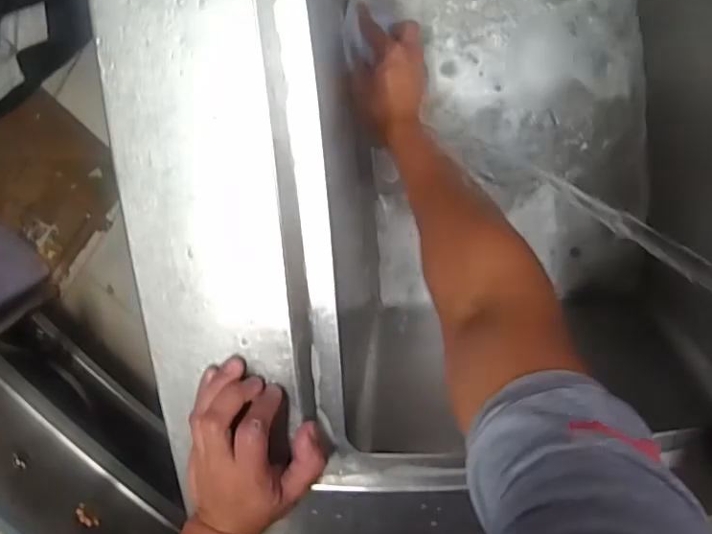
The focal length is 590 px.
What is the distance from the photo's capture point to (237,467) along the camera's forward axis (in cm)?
41.2

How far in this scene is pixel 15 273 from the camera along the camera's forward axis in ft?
4.202

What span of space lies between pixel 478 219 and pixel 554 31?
1.086 ft

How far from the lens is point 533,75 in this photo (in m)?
0.640

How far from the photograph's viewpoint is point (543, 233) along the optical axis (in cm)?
70.6

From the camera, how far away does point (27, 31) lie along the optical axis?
524mm

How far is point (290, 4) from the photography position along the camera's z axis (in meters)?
0.356

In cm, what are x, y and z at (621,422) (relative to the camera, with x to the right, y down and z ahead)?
(14.0, 8.1, 27.7)

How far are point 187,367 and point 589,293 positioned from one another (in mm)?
495

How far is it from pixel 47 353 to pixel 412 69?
1.022 meters

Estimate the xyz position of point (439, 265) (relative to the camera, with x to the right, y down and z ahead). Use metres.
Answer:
(0.062, -0.001, 0.433)

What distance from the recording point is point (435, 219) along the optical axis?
471 millimetres

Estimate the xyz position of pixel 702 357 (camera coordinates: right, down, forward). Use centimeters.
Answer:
(33.4, 9.0, 48.8)

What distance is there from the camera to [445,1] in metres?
0.618

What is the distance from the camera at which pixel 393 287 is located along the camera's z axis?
75.1 cm
